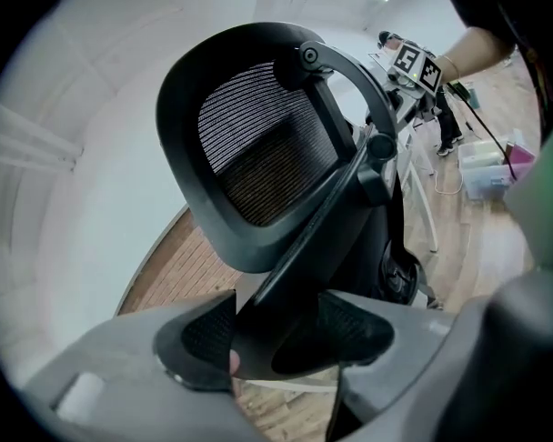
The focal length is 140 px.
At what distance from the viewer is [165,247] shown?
0.85 m

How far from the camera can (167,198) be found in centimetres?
84.9

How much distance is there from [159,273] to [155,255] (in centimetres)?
14.8

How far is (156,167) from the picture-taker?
2.654 feet

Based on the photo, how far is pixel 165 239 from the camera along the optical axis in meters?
0.85

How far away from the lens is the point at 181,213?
0.89 metres

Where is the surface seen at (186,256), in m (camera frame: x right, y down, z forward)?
(-0.670, 0.272, 0.902)

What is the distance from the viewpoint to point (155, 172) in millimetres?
808

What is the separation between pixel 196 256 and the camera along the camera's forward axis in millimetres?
925

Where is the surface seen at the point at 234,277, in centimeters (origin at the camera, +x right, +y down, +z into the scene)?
(-33.3, 45.2, 101.4)

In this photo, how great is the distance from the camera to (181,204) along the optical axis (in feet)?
2.89

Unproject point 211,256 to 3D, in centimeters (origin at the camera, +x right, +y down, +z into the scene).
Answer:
(-48.9, 26.6, 95.9)

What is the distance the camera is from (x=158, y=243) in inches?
32.70
